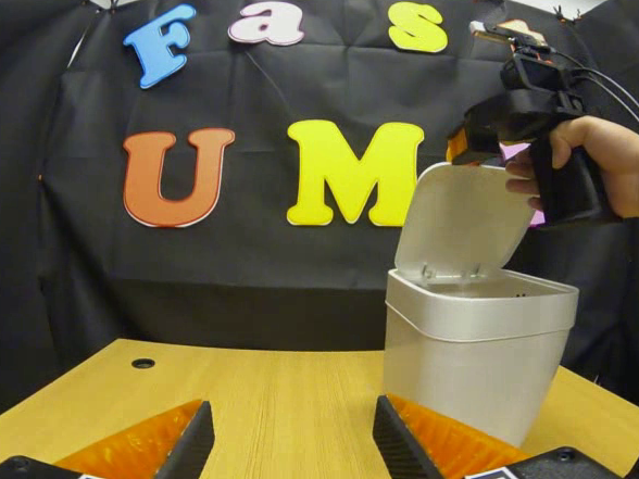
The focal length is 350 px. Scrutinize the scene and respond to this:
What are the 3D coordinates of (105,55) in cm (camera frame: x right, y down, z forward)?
(-63.0, -65.7, 77.2)

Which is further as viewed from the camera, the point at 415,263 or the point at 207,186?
the point at 207,186

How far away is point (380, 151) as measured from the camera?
839mm

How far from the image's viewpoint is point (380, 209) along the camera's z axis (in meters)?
0.824

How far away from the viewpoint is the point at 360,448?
38.4 centimetres

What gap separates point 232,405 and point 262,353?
0.251 meters

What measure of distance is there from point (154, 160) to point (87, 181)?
0.198 metres

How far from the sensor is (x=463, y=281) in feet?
1.542

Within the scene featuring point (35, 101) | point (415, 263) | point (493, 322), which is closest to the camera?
point (493, 322)

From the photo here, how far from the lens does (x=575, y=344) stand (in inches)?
28.11

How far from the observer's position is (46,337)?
0.683m

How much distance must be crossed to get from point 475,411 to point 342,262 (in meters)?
0.548

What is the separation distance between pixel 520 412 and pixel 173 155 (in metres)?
0.883

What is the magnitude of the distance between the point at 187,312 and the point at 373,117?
71.9cm

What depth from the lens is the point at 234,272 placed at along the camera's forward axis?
76.9cm

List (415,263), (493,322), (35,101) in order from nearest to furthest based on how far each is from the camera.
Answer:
(493,322) → (415,263) → (35,101)

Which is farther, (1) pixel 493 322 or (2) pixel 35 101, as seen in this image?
(2) pixel 35 101

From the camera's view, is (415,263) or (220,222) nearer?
(415,263)

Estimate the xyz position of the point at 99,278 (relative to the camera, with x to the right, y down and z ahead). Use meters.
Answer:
(-0.549, 0.105, 0.740)

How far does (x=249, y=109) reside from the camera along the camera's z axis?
0.817 metres

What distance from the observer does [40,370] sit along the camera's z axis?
637mm

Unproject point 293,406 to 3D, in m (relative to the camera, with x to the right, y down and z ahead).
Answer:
(-0.037, 0.304, 0.496)

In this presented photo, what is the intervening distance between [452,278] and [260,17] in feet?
3.155
